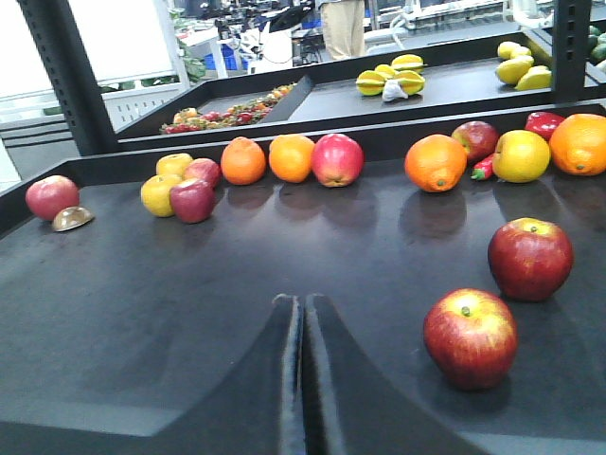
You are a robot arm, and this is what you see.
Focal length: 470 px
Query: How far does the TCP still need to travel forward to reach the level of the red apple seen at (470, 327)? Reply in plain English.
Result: About 216 mm along the axis.
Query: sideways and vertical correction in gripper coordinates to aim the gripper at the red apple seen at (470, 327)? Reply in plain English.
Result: The sideways and vertical offset from the gripper's axis to the red apple seen at (470, 327) is 138 mm right and 149 mm down.
